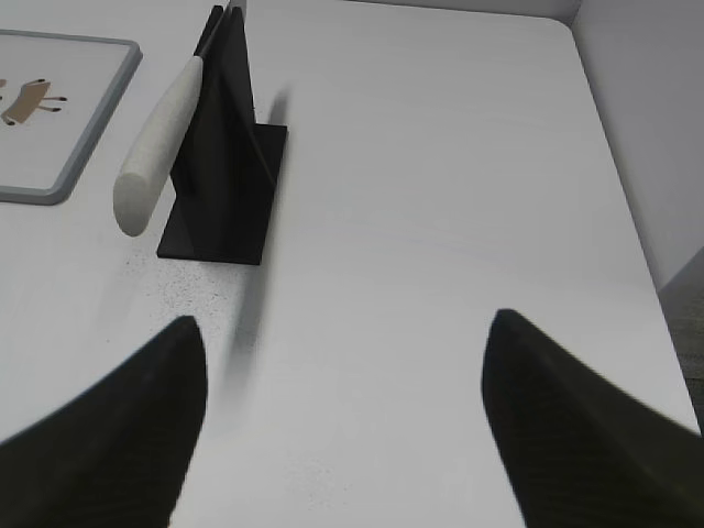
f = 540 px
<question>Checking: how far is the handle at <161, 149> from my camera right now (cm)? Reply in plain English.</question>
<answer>The handle at <161, 149> lies at roughly 28.0 centimetres from the camera.</answer>
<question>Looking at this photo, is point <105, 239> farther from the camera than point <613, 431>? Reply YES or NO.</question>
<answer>YES</answer>
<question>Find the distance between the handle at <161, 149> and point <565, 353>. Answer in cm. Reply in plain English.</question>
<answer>The estimated distance from point <565, 353> to the handle at <161, 149> is 23.8 centimetres.</answer>
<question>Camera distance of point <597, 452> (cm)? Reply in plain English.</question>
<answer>The depth of point <597, 452> is 7.3 centimetres.</answer>
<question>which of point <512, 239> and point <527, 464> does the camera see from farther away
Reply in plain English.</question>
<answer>Of point <512, 239> and point <527, 464>, the one with the larger depth is point <512, 239>.</answer>
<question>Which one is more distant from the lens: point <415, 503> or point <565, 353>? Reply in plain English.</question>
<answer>When point <415, 503> and point <565, 353> are compared by camera distance, the farther is point <415, 503>.</answer>
